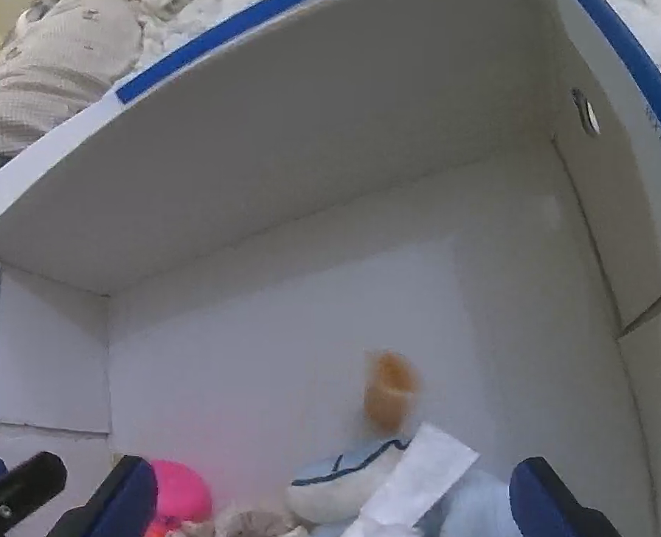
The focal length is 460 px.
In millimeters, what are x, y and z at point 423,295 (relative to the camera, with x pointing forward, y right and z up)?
(220, 45, -13)

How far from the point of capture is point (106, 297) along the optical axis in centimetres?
32.6

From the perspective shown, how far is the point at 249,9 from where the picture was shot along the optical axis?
14.13 inches

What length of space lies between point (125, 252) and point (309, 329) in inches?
5.27

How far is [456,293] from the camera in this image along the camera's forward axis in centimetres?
21.3

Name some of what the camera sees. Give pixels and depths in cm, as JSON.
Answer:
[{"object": "pink rubber duck", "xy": [181, 491], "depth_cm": 20.7}, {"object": "light blue plush toy", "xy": [428, 532], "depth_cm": 14.0}]

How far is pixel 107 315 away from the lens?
1.052 feet

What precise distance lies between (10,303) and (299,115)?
8.48 inches

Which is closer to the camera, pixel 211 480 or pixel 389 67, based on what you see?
pixel 389 67

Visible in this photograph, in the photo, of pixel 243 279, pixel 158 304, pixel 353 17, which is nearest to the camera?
pixel 353 17

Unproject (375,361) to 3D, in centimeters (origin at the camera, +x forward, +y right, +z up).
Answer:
(21.9, 2.2, -4.5)

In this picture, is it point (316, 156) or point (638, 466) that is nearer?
point (638, 466)

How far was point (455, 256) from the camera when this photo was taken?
0.719 feet

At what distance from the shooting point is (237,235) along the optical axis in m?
0.277

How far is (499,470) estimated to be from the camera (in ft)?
0.577

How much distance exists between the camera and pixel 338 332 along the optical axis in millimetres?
232

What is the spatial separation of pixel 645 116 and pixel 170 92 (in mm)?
167

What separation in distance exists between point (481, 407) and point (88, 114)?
1.338 feet
